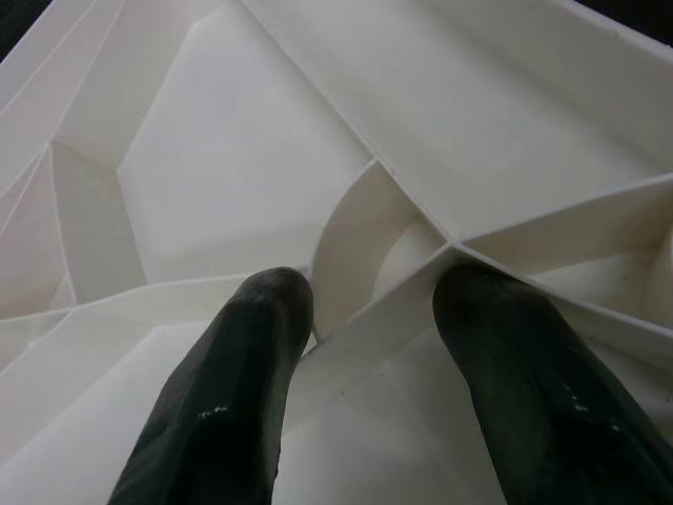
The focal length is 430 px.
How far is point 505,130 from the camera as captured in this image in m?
0.13

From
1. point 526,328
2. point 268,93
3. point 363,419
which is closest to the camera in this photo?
point 526,328

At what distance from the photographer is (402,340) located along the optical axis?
0.11 metres

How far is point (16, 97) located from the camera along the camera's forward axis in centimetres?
22.3

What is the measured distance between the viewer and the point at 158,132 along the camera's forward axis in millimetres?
230

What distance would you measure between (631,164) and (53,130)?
26.2cm

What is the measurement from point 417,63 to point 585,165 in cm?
6.6

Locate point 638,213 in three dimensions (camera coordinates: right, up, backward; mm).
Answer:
(61, 8, -87)

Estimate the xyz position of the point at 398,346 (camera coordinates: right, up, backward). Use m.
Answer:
(0.015, -0.025, -0.112)

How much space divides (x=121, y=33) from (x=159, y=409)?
0.800 ft

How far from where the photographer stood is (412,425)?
0.11m

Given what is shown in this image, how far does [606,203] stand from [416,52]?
88mm

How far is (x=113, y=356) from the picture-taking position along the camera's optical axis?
0.557 ft

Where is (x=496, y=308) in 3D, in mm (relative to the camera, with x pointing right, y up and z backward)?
(27, -10, -73)

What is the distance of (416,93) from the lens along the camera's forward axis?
140 mm

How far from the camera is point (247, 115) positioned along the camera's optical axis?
0.19m

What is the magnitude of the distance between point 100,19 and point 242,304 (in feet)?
0.76

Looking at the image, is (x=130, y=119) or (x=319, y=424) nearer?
(x=319, y=424)

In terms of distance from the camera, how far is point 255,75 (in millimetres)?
195

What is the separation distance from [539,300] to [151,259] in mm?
170

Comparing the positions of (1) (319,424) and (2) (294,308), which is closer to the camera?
(2) (294,308)

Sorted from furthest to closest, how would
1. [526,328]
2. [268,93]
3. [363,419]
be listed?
[268,93], [363,419], [526,328]

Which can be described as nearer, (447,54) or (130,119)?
(447,54)
